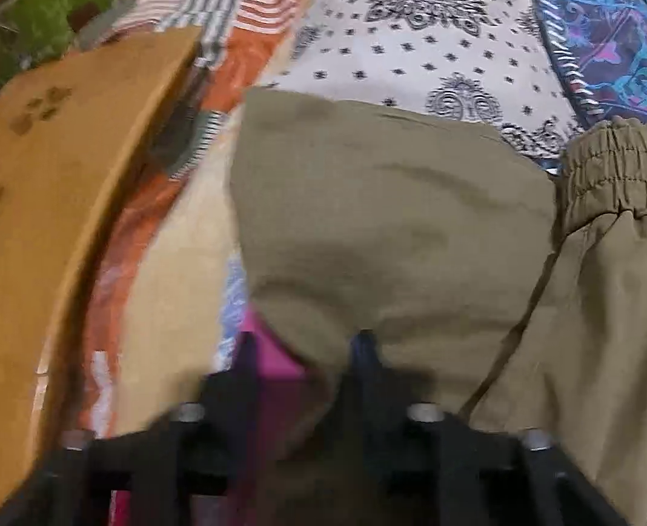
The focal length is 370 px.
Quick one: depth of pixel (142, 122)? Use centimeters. 23.1cm.
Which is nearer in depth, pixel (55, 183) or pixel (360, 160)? Pixel (360, 160).
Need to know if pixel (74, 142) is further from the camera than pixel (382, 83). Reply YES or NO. YES.
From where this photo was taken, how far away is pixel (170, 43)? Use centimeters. 29.0cm.
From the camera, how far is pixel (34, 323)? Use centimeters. 15.6cm.
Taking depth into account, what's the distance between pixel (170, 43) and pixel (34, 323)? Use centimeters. 27.8cm.
